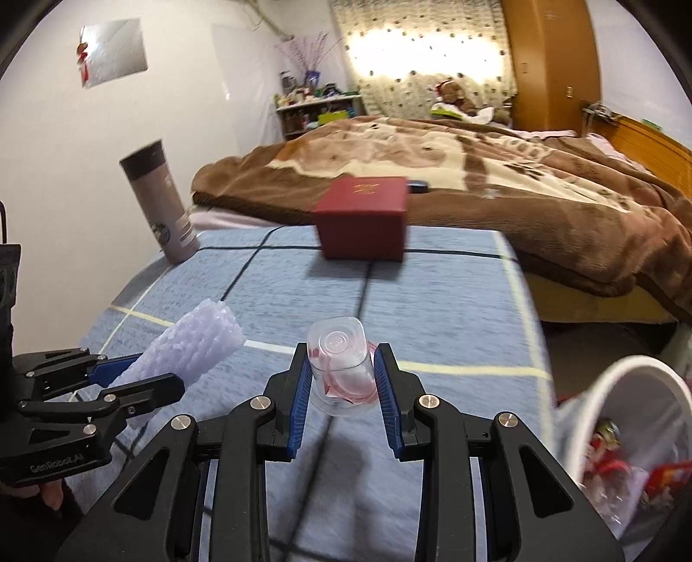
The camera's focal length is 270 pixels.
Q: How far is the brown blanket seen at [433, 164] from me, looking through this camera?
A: 69.8 centimetres
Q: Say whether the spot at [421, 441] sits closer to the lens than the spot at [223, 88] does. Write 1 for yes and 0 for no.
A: 1
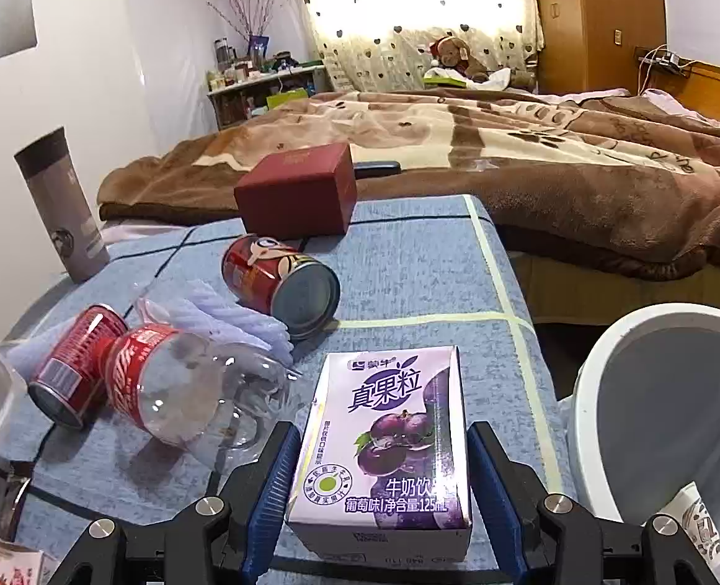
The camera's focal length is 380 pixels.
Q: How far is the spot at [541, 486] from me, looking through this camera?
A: 7.6 centimetres
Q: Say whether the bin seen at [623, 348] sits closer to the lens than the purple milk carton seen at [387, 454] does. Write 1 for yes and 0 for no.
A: 0
